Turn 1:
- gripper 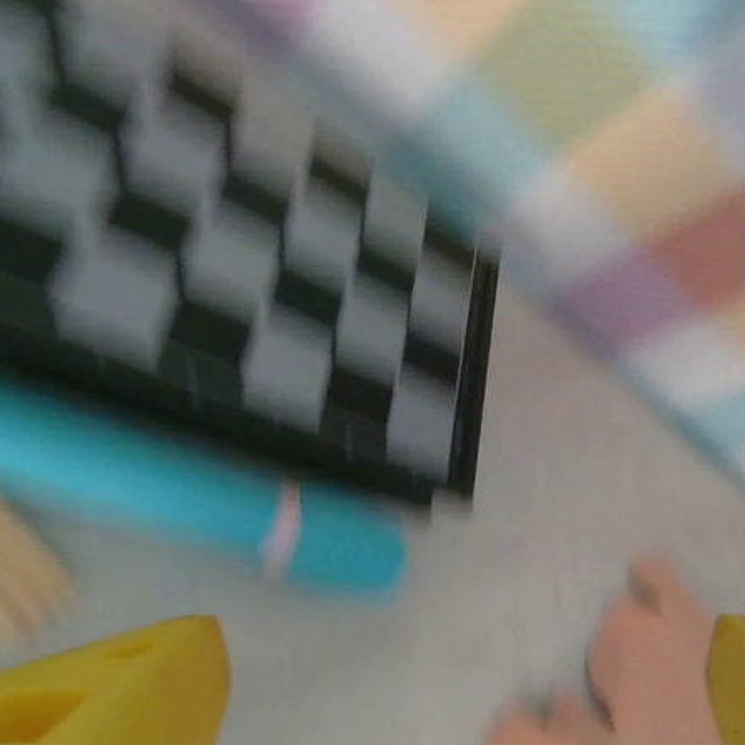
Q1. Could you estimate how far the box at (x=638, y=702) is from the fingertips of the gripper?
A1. 16.8 inches

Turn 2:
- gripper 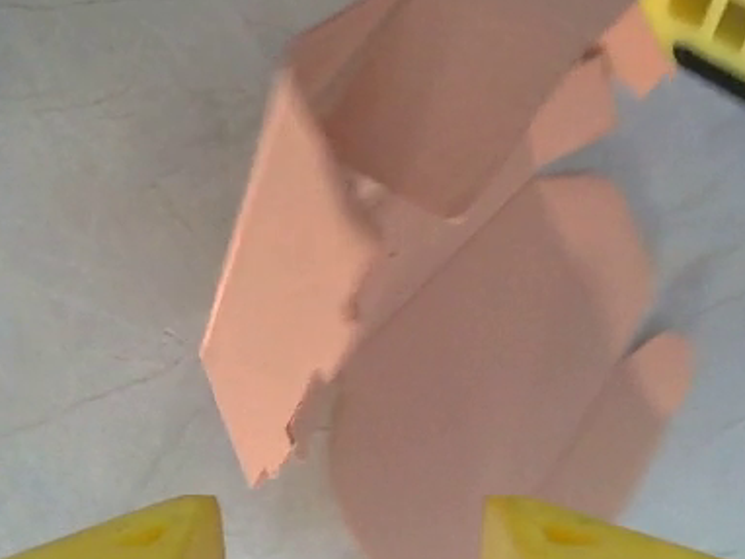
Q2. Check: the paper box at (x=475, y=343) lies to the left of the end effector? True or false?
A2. False

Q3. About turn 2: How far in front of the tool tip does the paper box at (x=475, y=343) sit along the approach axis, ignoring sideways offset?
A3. 7.8 inches

